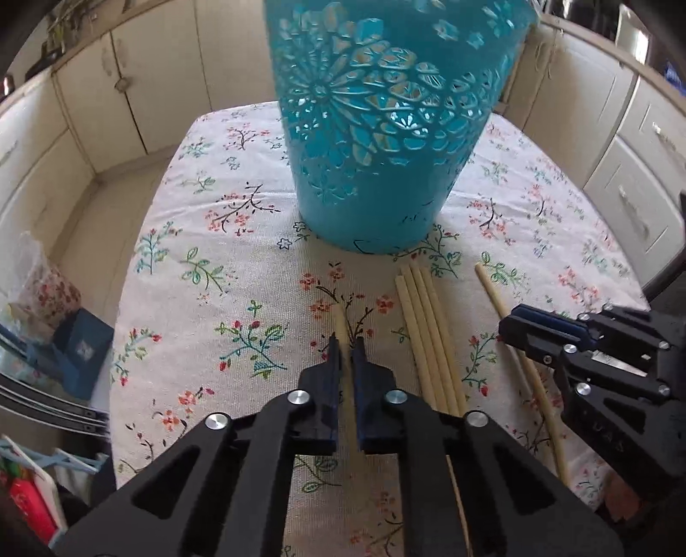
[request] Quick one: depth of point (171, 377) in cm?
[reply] 11.2
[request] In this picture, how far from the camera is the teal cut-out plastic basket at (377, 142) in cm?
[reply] 9.3
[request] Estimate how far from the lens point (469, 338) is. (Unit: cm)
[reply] 13.6
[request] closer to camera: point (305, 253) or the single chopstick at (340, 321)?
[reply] single chopstick at (340, 321)
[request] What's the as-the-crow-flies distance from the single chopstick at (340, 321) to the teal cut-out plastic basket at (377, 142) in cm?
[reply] 9.0
